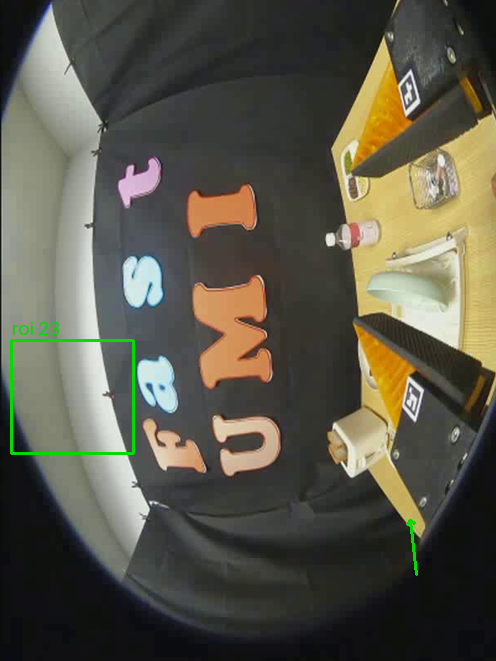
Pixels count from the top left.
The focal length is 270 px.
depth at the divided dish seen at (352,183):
59 centimeters
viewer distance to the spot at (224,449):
89 centimeters
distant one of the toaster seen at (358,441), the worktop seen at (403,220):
the toaster
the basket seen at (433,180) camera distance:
26 centimeters
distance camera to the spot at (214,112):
69 centimeters
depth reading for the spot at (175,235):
78 centimeters
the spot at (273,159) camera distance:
73 centimeters
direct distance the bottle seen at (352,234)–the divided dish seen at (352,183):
21 centimeters
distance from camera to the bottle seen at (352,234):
52 centimeters
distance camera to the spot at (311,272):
78 centimeters
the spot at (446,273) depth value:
32 centimeters
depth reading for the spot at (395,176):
40 centimeters
